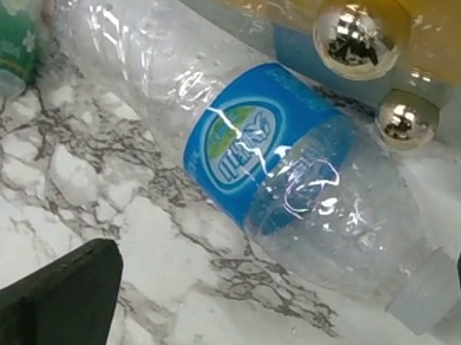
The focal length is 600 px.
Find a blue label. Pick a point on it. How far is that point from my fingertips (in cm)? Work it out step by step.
Where the fingertips would meet: pixel (285, 250), depth ≈ 14.9 cm
Blue label: pixel (266, 110), depth ≈ 23.3 cm
Ahead = object depth − fingertip depth = 23.3 − 14.9 = 8.4 cm
Right of the fingertips ≈ -1.1 cm
Down from the fingertips ≈ -4.4 cm
Total distance = √(ahead² + right² + down²) = √(8.4² + (-1.1)² + (-4.4)²) = 9.5 cm
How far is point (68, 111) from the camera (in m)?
0.334
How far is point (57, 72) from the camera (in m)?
0.342
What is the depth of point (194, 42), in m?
0.248
